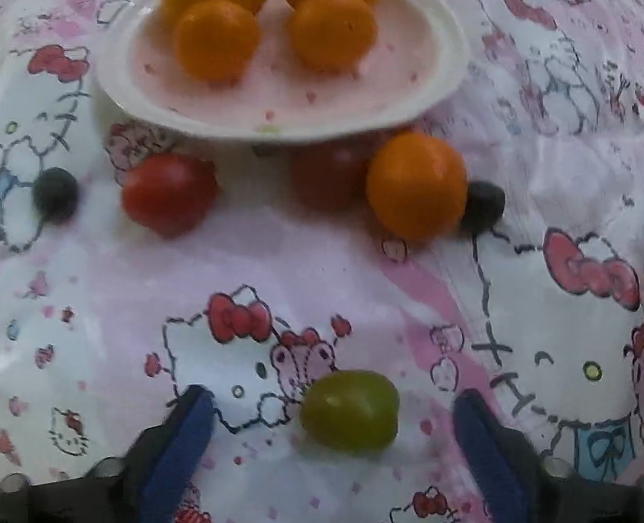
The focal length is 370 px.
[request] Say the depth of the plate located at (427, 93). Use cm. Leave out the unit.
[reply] 15.3
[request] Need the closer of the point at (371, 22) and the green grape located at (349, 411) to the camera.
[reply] green grape located at (349, 411)
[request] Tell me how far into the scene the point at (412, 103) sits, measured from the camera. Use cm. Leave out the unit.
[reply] 14.8
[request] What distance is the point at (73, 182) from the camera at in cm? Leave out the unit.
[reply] 13.5
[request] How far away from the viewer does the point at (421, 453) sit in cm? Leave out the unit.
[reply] 11.7
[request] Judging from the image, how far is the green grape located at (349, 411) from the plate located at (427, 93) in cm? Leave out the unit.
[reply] 13.6
